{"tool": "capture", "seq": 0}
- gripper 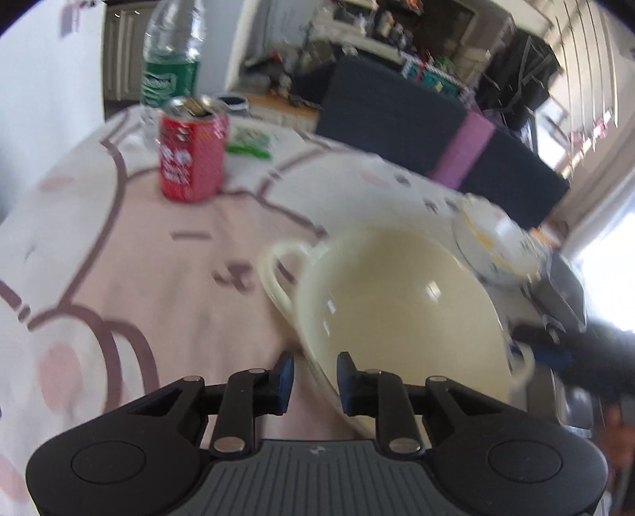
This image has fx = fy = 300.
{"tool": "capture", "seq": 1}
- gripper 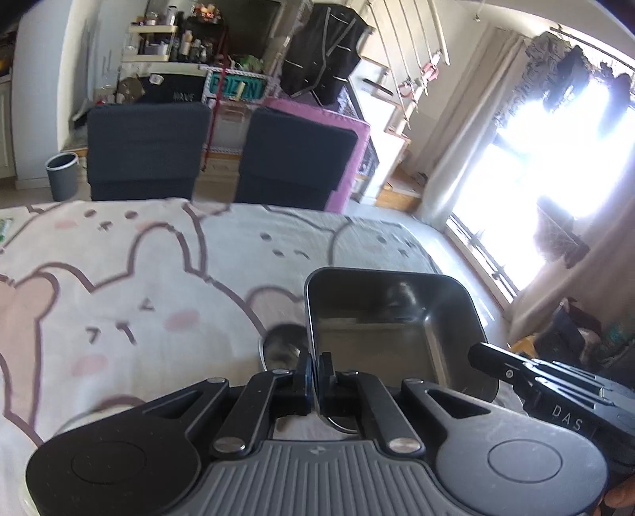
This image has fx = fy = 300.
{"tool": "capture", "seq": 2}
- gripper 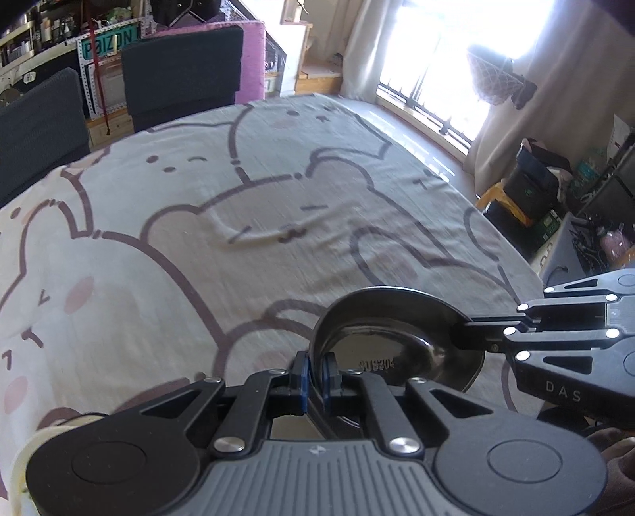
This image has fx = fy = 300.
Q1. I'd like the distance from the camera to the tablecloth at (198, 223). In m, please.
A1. Along the camera's viewing axis, the tablecloth at (198, 223) is 0.326 meters out.

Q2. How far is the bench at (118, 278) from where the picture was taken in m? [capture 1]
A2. From where the picture was taken, the bench at (118, 278) is about 0.369 meters away.

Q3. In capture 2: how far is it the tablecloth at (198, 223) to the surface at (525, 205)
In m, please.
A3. Measured point to point, the tablecloth at (198, 223) and the surface at (525, 205) are 1.821 meters apart.

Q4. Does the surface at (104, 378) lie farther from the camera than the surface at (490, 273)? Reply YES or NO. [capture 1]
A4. NO

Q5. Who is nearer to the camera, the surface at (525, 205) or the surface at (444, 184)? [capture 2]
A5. The surface at (525, 205) and the surface at (444, 184) differ in depth, and the closer of them is the surface at (444, 184).

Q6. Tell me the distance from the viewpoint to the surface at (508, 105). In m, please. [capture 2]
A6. From the lens, the surface at (508, 105) is about 1.354 meters away.

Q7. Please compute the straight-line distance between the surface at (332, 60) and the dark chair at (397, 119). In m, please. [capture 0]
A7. The Euclidean distance from the surface at (332, 60) to the dark chair at (397, 119) measures 1.225 meters.

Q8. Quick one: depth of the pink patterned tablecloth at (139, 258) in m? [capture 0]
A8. The depth of the pink patterned tablecloth at (139, 258) is 0.216 meters.

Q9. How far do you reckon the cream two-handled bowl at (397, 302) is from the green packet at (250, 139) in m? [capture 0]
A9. The 3D distance between the cream two-handled bowl at (397, 302) and the green packet at (250, 139) comes to 0.289 meters.

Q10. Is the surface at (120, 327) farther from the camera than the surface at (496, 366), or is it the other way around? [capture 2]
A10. Of the two, the surface at (120, 327) and the surface at (496, 366), the farther is the surface at (496, 366).

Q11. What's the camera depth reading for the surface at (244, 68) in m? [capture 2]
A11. As far as I can tell, the surface at (244, 68) is 1.450 meters from the camera.

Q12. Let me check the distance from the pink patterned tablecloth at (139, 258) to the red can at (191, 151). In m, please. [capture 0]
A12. Going straight from the pink patterned tablecloth at (139, 258) to the red can at (191, 151) covers 0.101 meters.

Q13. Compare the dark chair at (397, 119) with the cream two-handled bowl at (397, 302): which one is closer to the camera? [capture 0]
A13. The dark chair at (397, 119) and the cream two-handled bowl at (397, 302) differ in depth, and the closer of them is the cream two-handled bowl.

